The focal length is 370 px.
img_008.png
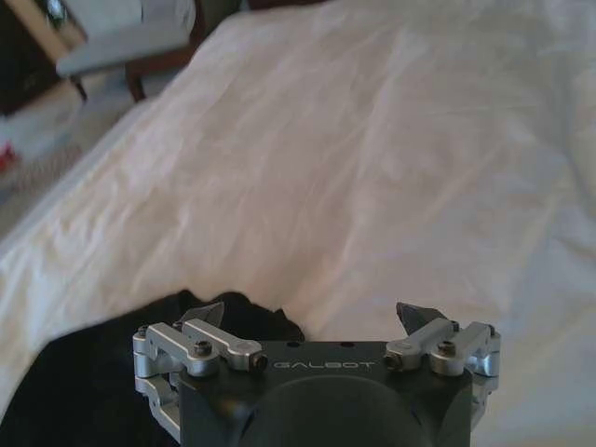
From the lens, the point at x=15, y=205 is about 97.6 inches away.
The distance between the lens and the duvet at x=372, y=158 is 21.1 inches.
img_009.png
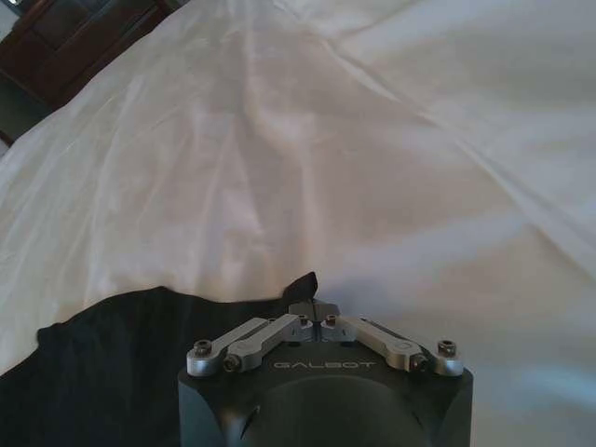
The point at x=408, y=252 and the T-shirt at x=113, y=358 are 10.8 inches apart.
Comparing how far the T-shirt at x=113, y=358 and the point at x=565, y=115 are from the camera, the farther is the T-shirt at x=113, y=358.
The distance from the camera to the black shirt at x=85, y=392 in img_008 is 15.2 inches.
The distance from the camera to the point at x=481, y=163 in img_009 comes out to 8.0 inches.
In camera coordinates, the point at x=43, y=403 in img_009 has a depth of 13.5 inches.
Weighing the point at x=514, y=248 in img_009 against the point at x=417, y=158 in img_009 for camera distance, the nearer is the point at x=514, y=248 in img_009.
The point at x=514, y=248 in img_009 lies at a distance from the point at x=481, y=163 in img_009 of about 2.0 inches.
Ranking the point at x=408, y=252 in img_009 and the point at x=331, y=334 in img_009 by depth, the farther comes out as the point at x=408, y=252 in img_009.
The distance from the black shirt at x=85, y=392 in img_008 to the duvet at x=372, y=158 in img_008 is 18.3 inches.
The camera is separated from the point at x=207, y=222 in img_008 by 21.9 inches.
